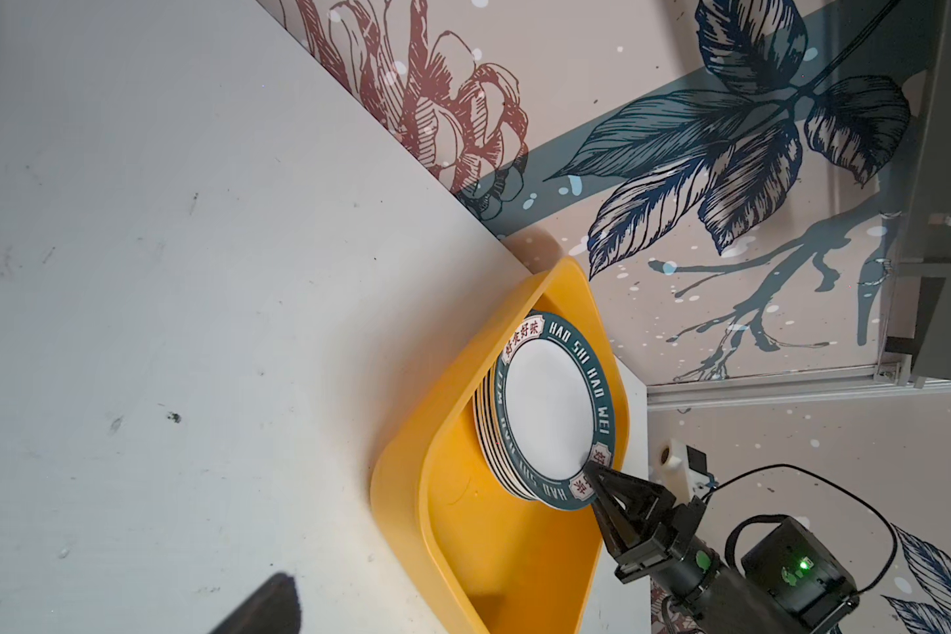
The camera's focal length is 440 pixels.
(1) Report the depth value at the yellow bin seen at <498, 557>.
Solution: I'd say 43.0 cm.
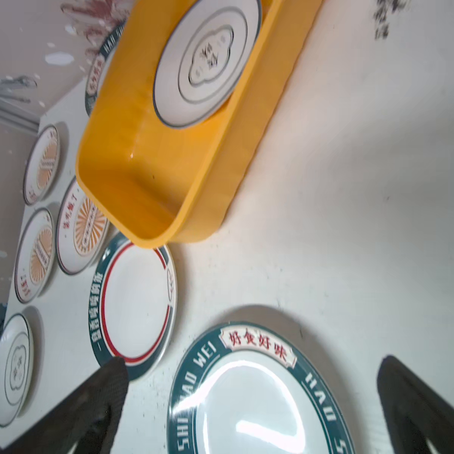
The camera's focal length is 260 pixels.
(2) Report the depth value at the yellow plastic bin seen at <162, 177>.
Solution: I'd say 34.8 cm.
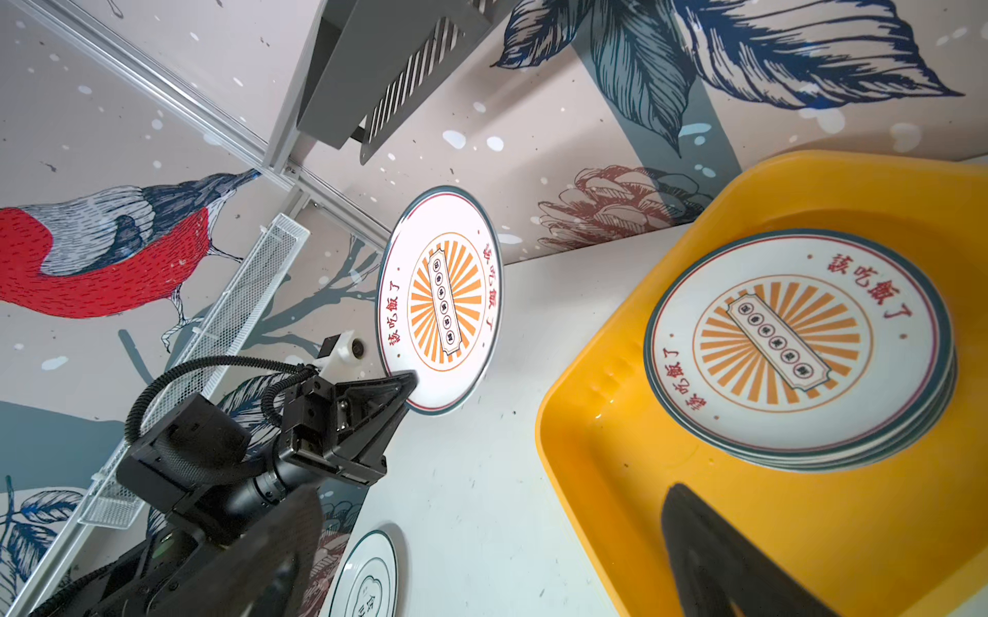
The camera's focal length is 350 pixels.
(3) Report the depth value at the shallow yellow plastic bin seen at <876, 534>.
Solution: I'd say 22.3 cm.
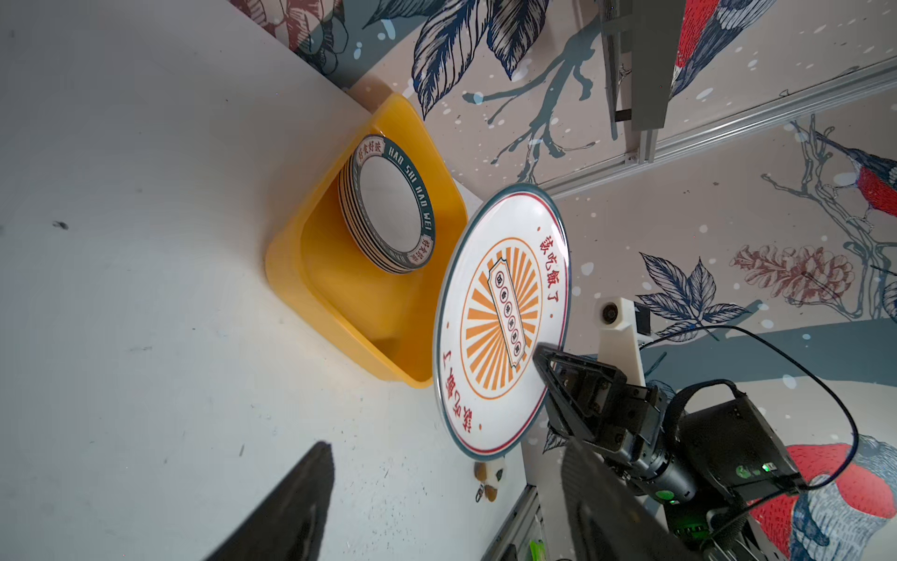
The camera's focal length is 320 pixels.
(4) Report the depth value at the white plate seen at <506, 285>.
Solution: I'd say 22.8 cm.
